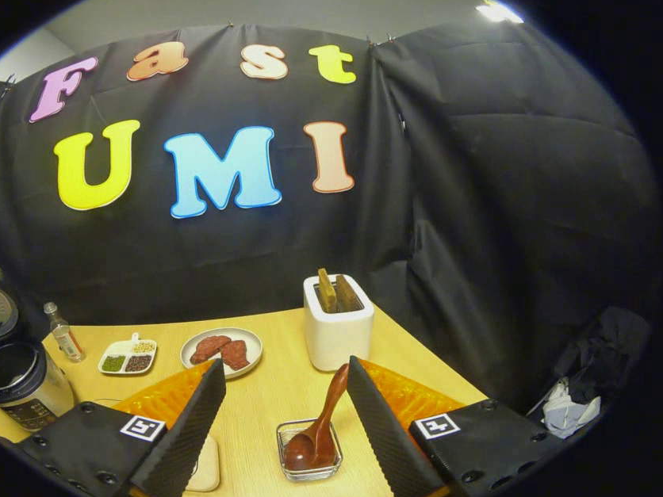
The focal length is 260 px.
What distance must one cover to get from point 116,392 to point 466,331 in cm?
109.8

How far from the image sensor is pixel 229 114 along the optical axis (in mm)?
702

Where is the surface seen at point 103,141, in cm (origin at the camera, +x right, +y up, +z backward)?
(-70.1, 41.8, -49.5)

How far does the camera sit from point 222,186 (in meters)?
0.741

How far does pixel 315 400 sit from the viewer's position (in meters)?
0.398

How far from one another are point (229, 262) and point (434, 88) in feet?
3.546

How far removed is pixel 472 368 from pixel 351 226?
803 millimetres

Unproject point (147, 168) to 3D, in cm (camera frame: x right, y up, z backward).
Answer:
(-55.9, 30.0, -60.6)

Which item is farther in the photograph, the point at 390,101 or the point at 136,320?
the point at 390,101

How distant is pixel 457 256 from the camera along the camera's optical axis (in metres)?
0.891

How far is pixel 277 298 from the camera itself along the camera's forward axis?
904mm

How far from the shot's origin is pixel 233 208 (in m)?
0.773

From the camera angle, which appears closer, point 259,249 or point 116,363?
point 116,363

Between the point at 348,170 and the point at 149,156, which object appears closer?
the point at 149,156

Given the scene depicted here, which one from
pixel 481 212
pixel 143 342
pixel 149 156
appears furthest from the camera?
pixel 481 212

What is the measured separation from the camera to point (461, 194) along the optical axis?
0.829 meters

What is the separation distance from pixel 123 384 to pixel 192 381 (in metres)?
0.538

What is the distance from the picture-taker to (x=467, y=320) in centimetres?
83.1

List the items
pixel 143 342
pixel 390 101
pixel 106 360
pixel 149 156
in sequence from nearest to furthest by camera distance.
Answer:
pixel 106 360 < pixel 143 342 < pixel 149 156 < pixel 390 101

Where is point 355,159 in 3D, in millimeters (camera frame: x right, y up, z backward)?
(108, 400, -962)

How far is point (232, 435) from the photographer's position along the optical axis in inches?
11.41

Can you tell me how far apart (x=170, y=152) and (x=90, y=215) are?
1.165ft

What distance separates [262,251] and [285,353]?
42.3 centimetres
